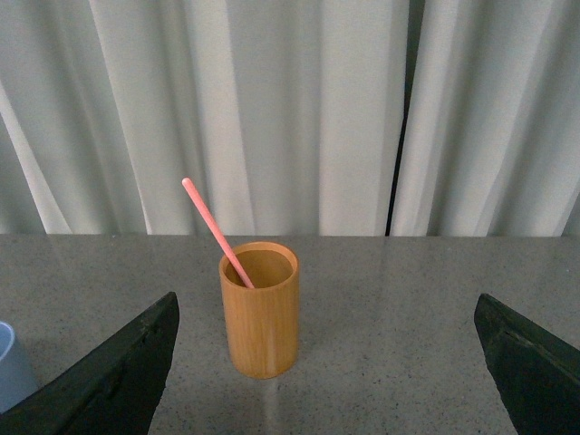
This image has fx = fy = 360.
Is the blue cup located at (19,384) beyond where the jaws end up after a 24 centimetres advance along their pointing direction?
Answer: no
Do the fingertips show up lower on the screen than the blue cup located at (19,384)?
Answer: no
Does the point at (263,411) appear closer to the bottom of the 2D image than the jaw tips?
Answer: yes
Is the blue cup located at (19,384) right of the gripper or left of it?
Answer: left
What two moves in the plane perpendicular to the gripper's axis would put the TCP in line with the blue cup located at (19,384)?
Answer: left: 25.3 centimetres / down: 21.9 centimetres
